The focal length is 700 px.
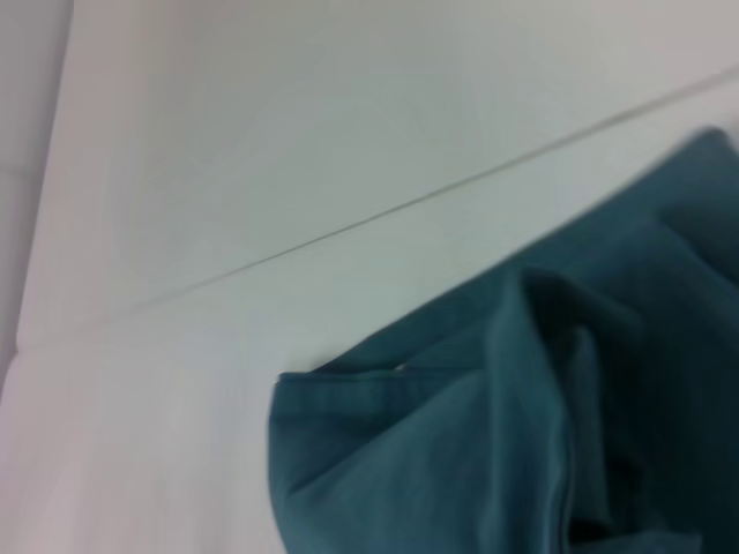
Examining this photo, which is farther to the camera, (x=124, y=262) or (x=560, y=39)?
(x=124, y=262)

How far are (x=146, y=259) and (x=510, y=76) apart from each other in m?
0.384

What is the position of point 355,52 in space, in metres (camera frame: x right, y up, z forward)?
(-0.016, 0.164, 0.505)

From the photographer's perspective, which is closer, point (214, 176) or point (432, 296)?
point (432, 296)

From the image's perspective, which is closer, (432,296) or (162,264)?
(432,296)

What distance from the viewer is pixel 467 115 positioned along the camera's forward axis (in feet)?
1.355

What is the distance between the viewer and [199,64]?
67.1 cm

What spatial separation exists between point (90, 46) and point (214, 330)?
0.543 meters

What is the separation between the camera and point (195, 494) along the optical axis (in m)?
0.487

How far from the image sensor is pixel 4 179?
0.854m

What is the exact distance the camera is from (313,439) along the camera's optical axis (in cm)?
37.2

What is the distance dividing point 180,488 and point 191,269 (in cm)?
17.6

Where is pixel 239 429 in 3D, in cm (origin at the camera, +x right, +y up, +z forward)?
(-9.3, -10.2, 47.6)

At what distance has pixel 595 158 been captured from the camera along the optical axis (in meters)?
0.346

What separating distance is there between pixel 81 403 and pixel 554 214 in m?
0.481

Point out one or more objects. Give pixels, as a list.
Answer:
- bunched shirt (520, 439)

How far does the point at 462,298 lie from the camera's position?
366 millimetres

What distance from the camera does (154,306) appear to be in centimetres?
60.2
